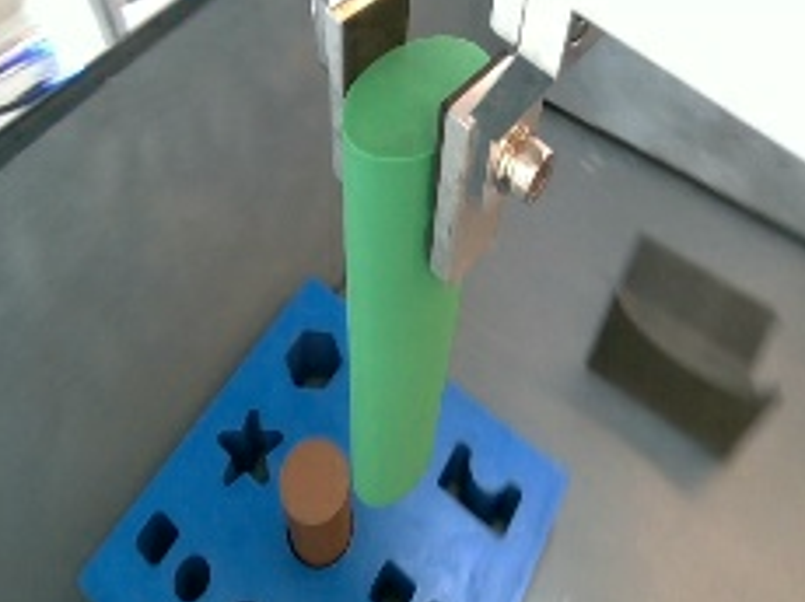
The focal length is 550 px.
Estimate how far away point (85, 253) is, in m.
0.377
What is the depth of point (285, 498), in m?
0.310
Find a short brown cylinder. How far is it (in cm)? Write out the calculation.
Position in the image: (316, 481)
Endpoints: (285, 504), (348, 500)
Apparent size = √((348 − 285)² + (504 − 500)²) = 63 px
Actual size ≈ 3.5 cm
Distance from the camera = focal length × actual size ÷ apparent size = 550 × 3.5 ÷ 63 = 30.6 cm
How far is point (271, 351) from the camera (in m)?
0.417
